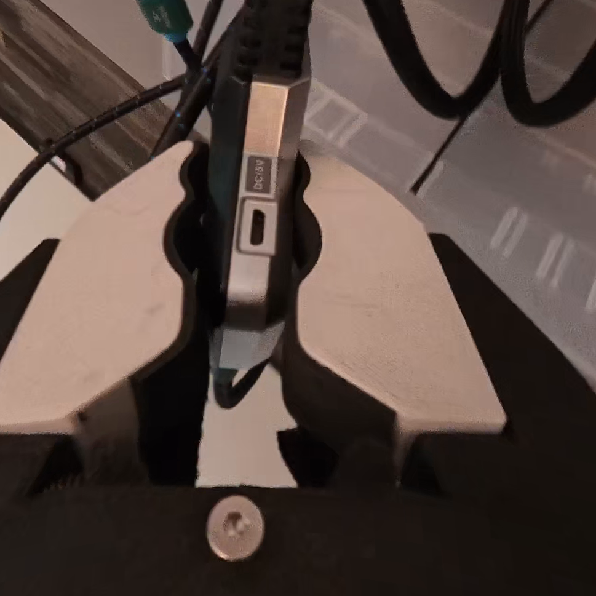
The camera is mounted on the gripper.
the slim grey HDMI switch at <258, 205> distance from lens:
97 millimeters.
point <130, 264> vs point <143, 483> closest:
Point <143, 483>.
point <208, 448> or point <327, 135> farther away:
Point <208, 448>.
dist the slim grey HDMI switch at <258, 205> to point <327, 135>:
166 millimeters.
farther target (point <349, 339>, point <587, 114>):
Point <587, 114>.
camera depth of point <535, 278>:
240 millimeters.
